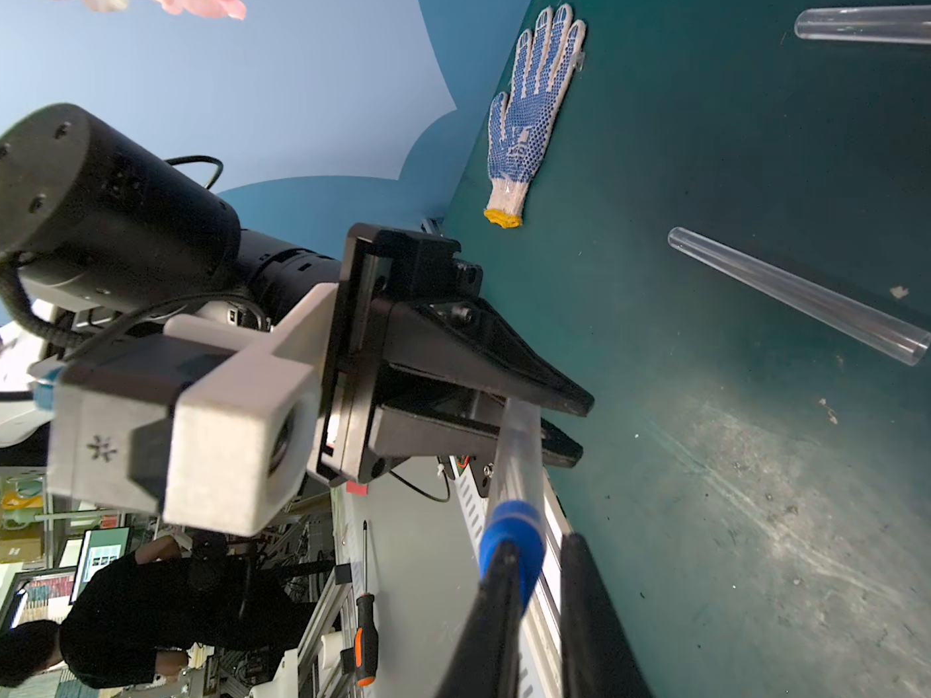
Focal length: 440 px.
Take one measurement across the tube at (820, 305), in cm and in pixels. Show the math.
Actual span ≈ 15.0 cm
Edges: (667, 238), (925, 351)
Span in the image = sqrt((925 - 667)^2 + (351 - 238)^2) = 282 px
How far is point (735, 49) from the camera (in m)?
0.29
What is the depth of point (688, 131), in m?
0.31
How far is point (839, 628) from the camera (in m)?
0.20
